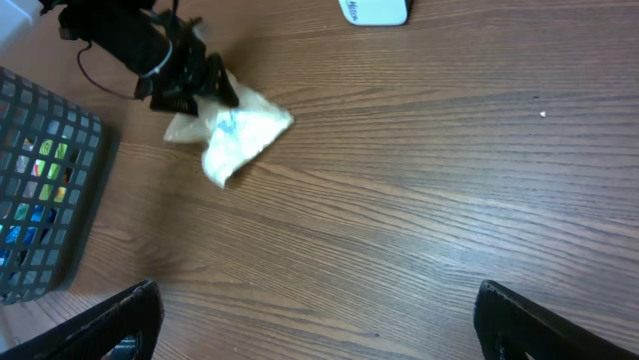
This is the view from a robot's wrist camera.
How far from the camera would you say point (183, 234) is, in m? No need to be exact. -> approximately 0.50 m
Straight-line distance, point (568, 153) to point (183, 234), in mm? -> approximately 501 mm
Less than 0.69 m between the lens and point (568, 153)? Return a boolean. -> true
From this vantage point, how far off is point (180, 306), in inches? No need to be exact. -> approximately 18 in
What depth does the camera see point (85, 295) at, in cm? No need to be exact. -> approximately 57 cm
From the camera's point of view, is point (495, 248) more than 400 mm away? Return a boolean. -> false
